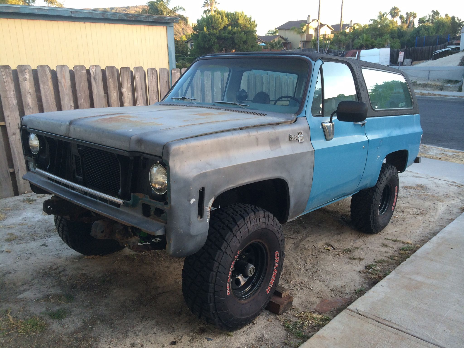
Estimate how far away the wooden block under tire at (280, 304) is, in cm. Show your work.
Endpoints: (267, 304), (292, 304)
Physical span ≈ 20.1 cm
Span in pixels = 292 − 267 = 25 px
Focal length ≈ 390 px
Distance from the camera = focal length × physical span ÷ span in pixels = 390 × 20.1 ÷ 25 = 313.6 cm
